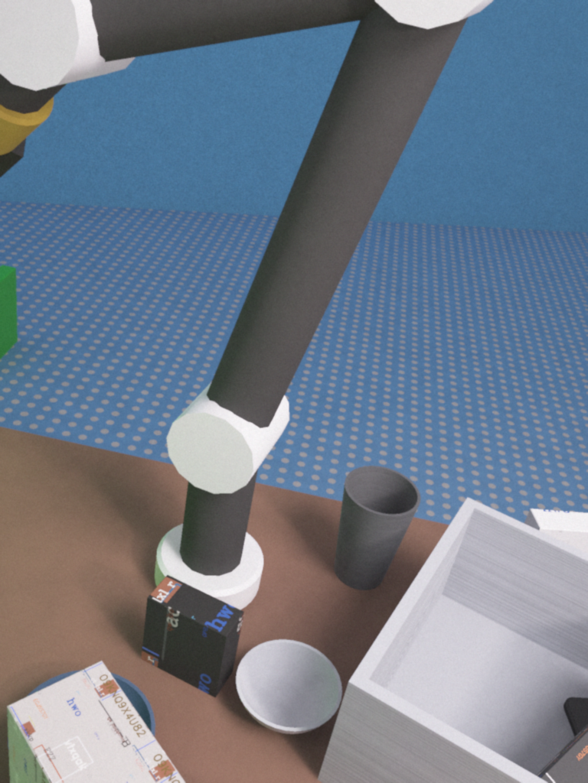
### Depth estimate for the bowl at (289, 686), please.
~68.3 centimetres

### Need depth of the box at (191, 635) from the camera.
~64.2 centimetres

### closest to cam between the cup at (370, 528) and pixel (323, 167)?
pixel (323, 167)

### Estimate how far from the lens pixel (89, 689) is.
~43.2 centimetres

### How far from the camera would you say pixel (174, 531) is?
~77.5 centimetres

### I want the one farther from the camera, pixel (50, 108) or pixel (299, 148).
pixel (299, 148)

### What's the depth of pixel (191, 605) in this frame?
~64.4 centimetres

